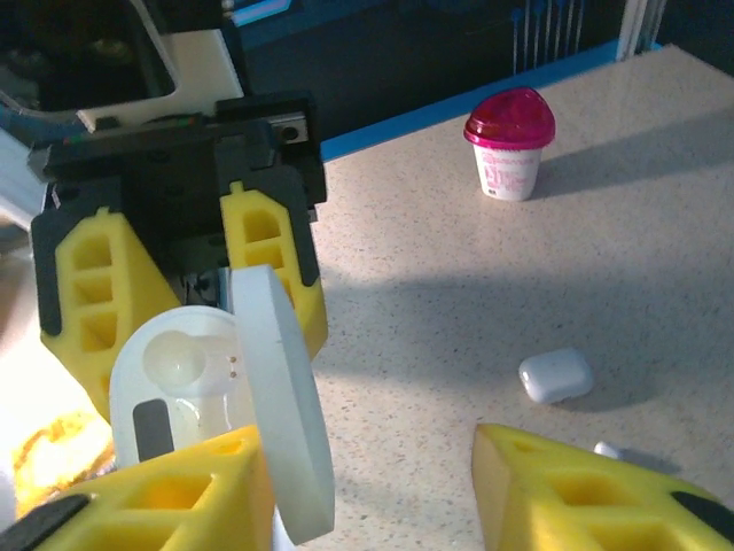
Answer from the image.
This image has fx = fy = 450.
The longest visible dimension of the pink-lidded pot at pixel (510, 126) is 12.3 centimeters.
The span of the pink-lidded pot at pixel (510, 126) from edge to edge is 8.8 centimeters.
